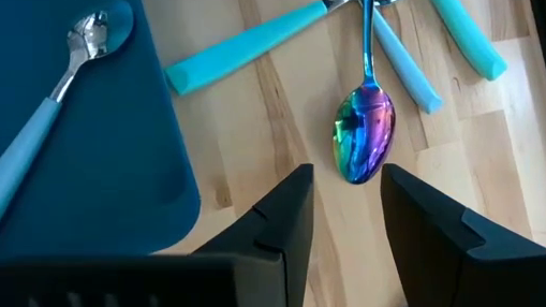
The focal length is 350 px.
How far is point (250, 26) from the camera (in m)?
0.231
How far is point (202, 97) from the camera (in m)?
0.220
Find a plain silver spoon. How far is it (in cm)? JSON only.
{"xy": [99, 34], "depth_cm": 20.2}
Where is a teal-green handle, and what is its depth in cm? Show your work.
Location: (201, 70)
Opposite edges: (171, 84), (327, 10)
Span in the image = √((327 - 171)² + (84 - 10)²) = 173 px
Real span ≈ 11.1 cm
Distance = focal length × real span / span in the image = 350 × 11.1 / 173 = 22.5 cm
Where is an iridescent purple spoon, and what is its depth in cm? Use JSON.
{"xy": [365, 116], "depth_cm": 21.9}
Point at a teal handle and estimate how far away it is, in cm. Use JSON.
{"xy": [482, 56], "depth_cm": 26.2}
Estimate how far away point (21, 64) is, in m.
0.194
